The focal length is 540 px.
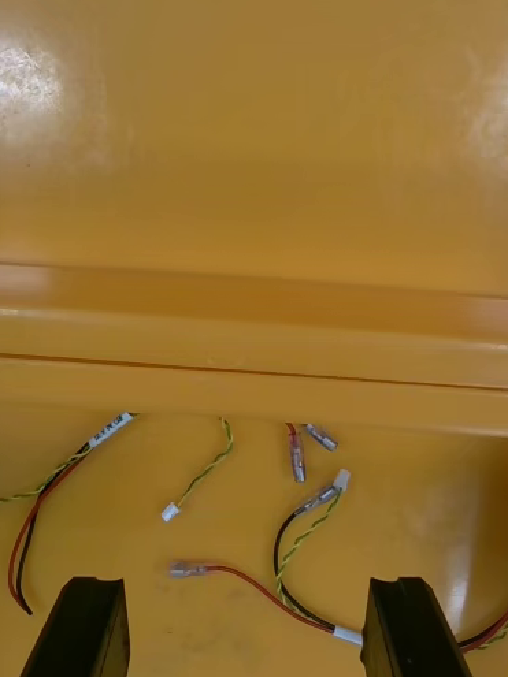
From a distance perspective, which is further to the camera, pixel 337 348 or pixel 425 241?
pixel 425 241

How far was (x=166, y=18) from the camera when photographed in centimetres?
19.9

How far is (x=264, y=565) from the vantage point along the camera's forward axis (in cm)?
25.3

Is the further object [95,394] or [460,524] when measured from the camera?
[460,524]

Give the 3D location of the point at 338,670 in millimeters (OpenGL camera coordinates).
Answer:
(42, -164, -266)

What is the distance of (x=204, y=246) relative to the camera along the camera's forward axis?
0.220m

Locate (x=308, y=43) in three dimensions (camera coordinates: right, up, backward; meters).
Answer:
(0.021, 0.112, -0.201)

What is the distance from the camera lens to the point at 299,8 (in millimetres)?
198

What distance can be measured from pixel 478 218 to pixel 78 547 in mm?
230

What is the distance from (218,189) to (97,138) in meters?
0.051

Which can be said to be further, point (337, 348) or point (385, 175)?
point (385, 175)

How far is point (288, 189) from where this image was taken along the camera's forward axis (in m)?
0.214

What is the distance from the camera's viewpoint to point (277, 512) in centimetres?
24.6

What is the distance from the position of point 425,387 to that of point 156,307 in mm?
88

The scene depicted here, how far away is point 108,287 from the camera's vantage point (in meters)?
0.196

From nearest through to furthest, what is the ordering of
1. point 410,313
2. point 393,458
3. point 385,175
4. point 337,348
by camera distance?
point 337,348 → point 410,313 → point 385,175 → point 393,458

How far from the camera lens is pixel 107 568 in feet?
0.837

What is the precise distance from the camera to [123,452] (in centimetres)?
24.1

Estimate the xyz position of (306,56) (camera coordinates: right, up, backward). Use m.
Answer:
(0.020, 0.107, -0.202)

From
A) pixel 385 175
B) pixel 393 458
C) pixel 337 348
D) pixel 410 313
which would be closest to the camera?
pixel 337 348

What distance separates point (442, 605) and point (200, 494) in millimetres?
128

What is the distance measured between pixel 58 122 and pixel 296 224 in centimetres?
10.2

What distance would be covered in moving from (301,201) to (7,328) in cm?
12.0
